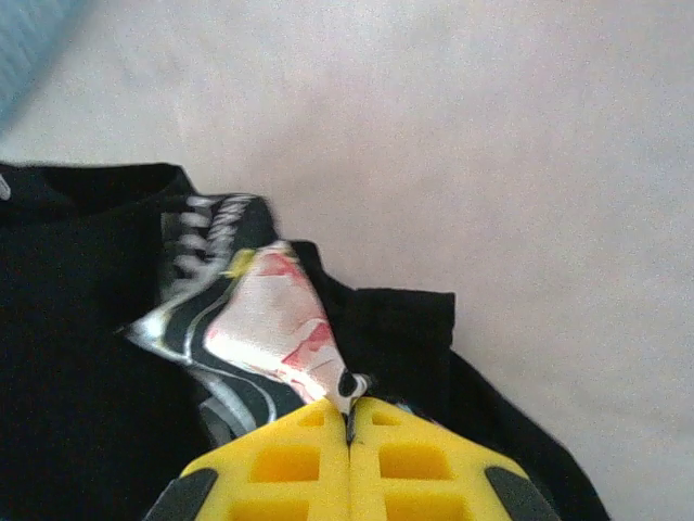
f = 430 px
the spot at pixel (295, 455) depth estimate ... 7 centimetres
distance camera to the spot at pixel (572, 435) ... 22 centimetres
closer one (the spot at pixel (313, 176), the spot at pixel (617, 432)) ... The spot at pixel (617, 432)
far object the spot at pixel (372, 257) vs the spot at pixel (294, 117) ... The spot at pixel (294, 117)
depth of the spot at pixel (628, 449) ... 22 centimetres
